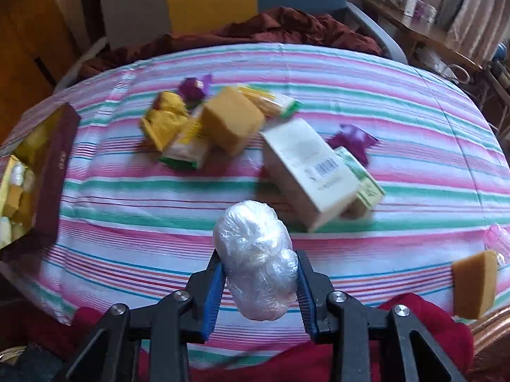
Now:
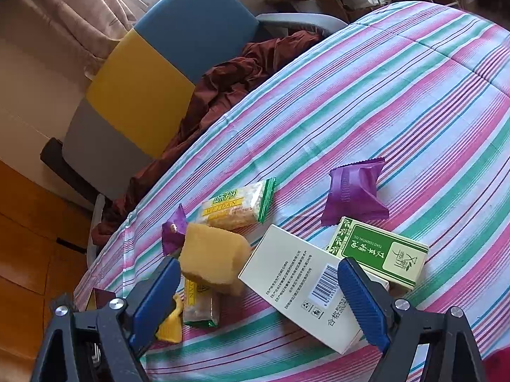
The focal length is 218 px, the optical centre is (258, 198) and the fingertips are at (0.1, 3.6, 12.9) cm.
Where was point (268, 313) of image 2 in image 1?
[249, 180]
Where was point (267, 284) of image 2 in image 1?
[283, 146]
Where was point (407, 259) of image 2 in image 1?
[371, 190]
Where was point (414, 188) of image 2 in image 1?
[386, 169]
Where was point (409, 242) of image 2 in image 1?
[376, 184]
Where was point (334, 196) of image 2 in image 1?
[343, 134]
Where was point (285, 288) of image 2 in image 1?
[296, 155]
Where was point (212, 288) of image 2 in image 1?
[214, 139]
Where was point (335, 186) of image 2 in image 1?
[346, 131]
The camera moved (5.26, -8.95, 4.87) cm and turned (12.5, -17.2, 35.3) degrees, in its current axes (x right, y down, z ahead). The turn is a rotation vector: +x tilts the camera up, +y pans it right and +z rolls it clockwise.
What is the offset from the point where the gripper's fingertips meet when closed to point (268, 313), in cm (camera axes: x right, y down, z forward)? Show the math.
Match in image 1: (249, 180)
Lens distortion: too large to triangulate
Depth ~ 18.3 cm
Right of the camera ~ 1.0 cm
Down from the camera ~ 10.7 cm
From the fingertips = (right, down, depth) - fingertips = (1.0, 10.7, 18.3) - (0.1, 3.6, 12.9) = (0.9, 7.1, 5.4) cm
Between the fingers? no
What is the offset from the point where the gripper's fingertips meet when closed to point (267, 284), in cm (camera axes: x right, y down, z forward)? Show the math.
Match in image 1: (283, 146)
Lens distortion: small
With the camera's turn undone = (283, 146) rotated by (-12.5, 17.2, -35.3) degrees = (325, 165)
Disparity in y = 165 - 284 = -119 px
Pixels from centre = 165 - 198 = -33 px
Depth = (focal length * move down - pixels from centre * move ahead) / disparity = (218 * (-8.95) - (-33) * 4.87) / (-119) = (-1951.1 - (-160.71)) / (-119) = -1790.39 / (-119) = 15.0 cm
Right of the camera ~ 0.7 cm
Down from the camera ~ 6.3 cm
From the fingertips = (right, down, depth) - fingertips = (0.7, 6.3, 15.0) - (0.1, 3.6, 12.9) = (0.6, 2.7, 2.1) cm
Between the fingers? no
